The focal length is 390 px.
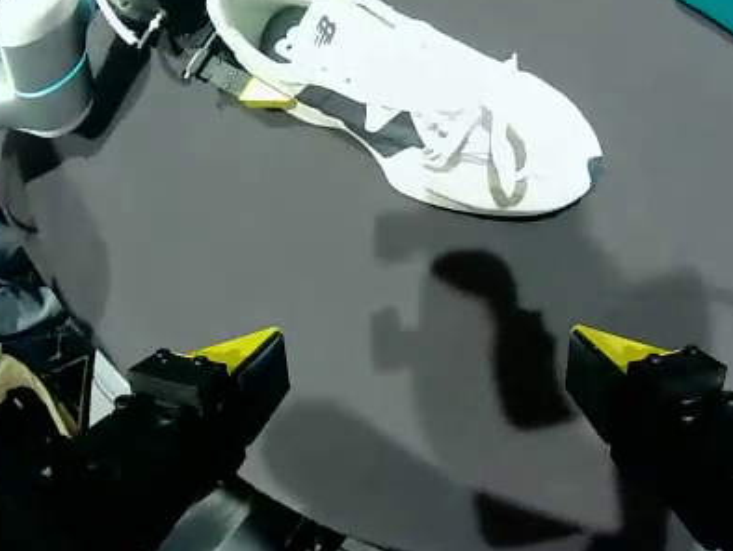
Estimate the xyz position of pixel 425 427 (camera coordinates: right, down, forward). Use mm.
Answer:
(44, 127, 309)

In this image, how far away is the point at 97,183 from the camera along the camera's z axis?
38.8 centimetres

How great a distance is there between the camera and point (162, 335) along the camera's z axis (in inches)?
14.61

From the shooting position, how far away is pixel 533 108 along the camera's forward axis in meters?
0.20

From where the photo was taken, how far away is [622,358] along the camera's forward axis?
3.28 inches

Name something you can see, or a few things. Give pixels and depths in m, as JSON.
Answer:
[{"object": "shoe", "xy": [419, 101], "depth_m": 0.198}]

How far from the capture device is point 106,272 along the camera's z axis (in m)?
0.39

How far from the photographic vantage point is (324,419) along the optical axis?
331 millimetres

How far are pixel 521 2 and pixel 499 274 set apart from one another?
23.1 cm

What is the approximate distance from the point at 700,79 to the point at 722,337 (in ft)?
0.77

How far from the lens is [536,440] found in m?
0.29

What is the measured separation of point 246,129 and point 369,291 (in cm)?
18.0

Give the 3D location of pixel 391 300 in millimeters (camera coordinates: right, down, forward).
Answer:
(19, 19, 306)

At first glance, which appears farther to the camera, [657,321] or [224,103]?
[224,103]

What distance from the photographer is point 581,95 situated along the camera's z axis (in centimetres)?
25.2

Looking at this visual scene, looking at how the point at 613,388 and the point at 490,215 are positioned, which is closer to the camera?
the point at 613,388

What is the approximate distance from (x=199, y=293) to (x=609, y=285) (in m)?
0.35
